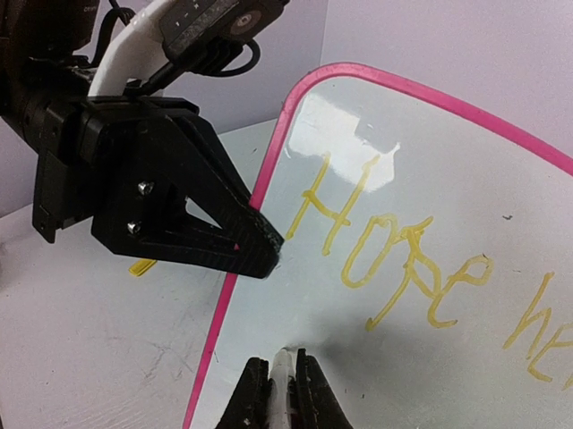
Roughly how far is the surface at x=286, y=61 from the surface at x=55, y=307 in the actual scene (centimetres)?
Estimated: 64.0 centimetres.
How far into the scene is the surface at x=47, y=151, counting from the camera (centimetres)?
I'd estimate 9.9 centimetres.
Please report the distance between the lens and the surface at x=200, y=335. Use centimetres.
It's roughly 29.9 centimetres from the lens.
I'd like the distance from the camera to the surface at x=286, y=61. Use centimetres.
Depth: 63.6 centimetres.
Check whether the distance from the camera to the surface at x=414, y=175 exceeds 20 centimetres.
No.
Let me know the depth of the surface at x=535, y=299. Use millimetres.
Somewhere near 93 millimetres.
